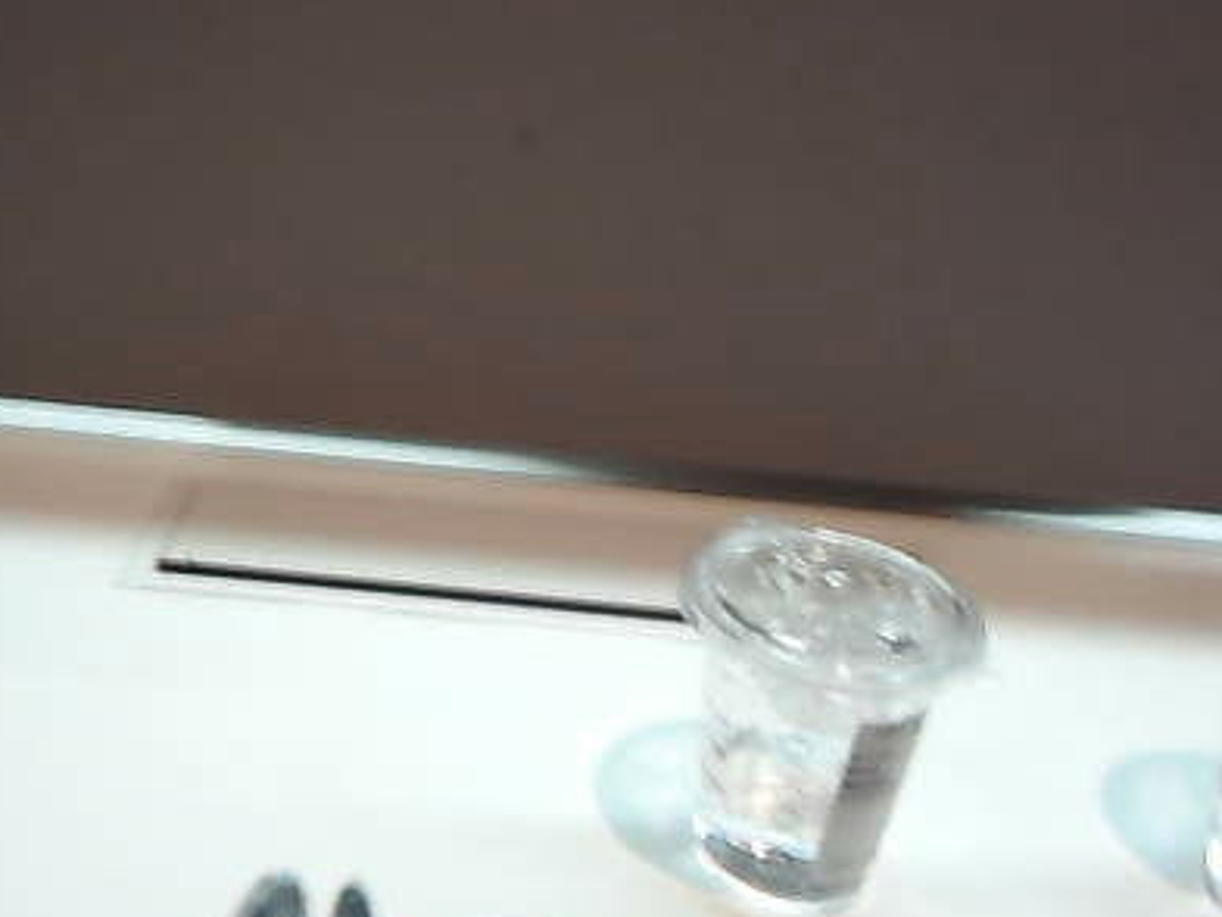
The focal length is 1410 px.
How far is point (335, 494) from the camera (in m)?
0.739
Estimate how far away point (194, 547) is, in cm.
67.3
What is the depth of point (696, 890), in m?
0.482
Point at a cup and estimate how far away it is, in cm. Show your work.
Pixel: (833, 631)
Edges: (705, 861), (872, 540)
Size in pixels = sqrt((872 - 705)^2 + (861 - 540)^2) = 362 px
Physical size ≈ 12.5 cm
Distance from the camera = focal length * physical size / size in pixels = 1410 * 12.5 / 362 = 48.7 cm
